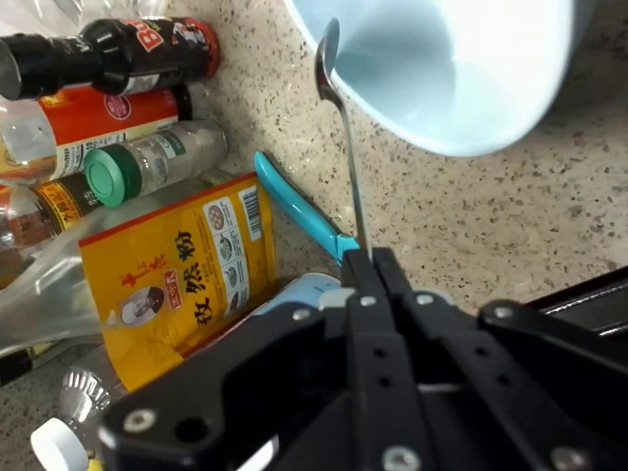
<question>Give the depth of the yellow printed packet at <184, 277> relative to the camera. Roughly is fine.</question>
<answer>34 cm</answer>
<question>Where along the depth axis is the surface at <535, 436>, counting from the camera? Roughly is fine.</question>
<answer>8 cm</answer>
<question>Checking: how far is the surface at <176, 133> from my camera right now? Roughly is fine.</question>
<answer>36 cm</answer>
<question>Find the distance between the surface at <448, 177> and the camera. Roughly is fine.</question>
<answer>32 cm</answer>
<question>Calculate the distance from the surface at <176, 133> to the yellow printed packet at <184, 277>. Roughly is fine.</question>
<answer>11 cm</answer>
